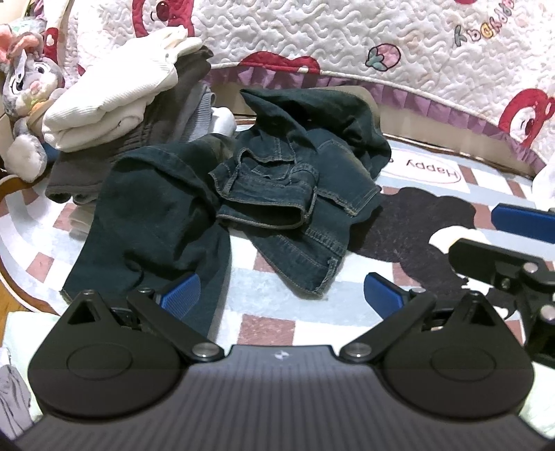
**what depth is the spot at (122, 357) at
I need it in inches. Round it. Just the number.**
2

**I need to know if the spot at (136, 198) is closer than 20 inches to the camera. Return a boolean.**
true

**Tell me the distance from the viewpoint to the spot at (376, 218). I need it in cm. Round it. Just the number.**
41

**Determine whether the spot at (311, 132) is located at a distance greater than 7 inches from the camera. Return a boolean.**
true

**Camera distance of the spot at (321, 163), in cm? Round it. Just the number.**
38

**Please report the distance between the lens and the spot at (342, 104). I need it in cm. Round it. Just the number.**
42

